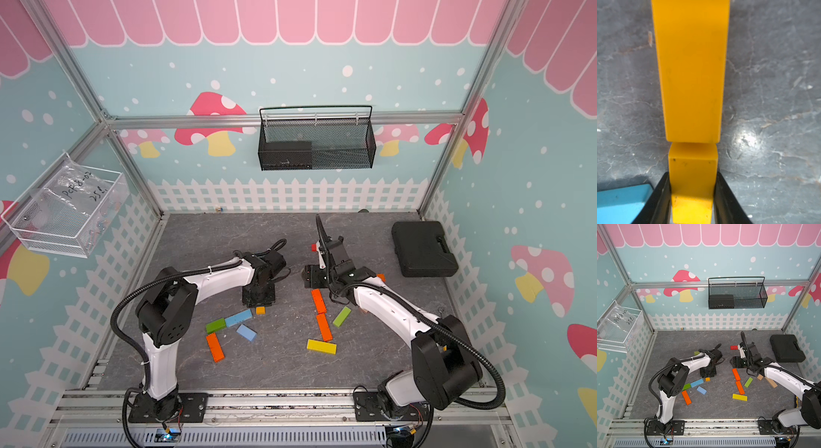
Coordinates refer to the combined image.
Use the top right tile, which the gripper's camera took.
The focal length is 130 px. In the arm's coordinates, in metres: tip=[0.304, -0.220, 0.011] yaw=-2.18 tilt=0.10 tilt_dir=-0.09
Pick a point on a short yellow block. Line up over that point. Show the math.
Short yellow block: at (692, 174)
Spot straight below the gripper: (692, 179)
Gap right in the image ≈ 0.002 m
Gap up in the image ≈ 0.018 m
Image right, in the arm's axes = (cos(yaw), sin(yaw)) = (cos(-2.18), sin(-2.18)) = (-0.572, -0.820)
Image up, in the arm's axes = (-sin(yaw), cos(yaw)) = (0.820, -0.572)
Move = gap right × image right + gap up × image up = 0.002 × (-0.572, -0.820) + 0.018 × (0.820, -0.572) = (0.014, -0.012) m
Goal = tip + move = (0.304, -0.220) + (0.014, -0.012) = (0.318, -0.232) m
Distance to move = √(0.014² + (-0.012)²) = 0.018 m
Lined up before moving (within 0.02 m)? 0.018 < 0.02, so yes
